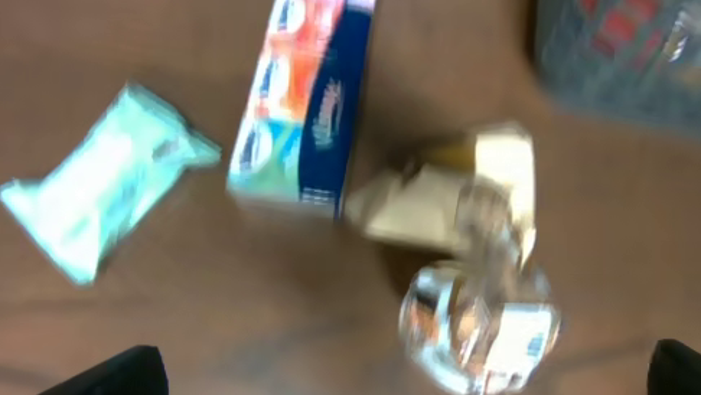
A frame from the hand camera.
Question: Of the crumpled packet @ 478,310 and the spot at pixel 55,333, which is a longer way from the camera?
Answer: The spot at pixel 55,333

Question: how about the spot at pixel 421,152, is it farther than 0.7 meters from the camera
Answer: No

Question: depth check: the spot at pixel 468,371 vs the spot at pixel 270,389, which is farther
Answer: The spot at pixel 270,389

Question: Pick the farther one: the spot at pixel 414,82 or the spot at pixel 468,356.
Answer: The spot at pixel 414,82

